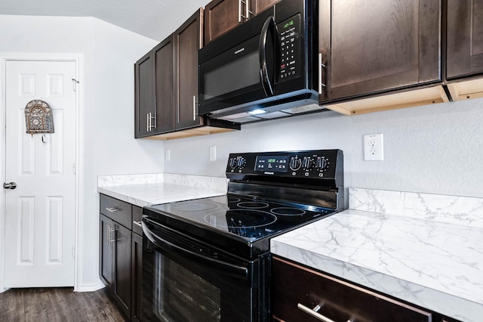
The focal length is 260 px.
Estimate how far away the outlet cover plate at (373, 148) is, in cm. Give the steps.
Edge pixels: (373, 134), (373, 160)
True size ≈ 12.6 cm
Size in pixels = 160 − 134 = 26 px
Depth = focal length × true size ÷ size in pixels = 260 × 12.6 ÷ 26 = 126.0 cm
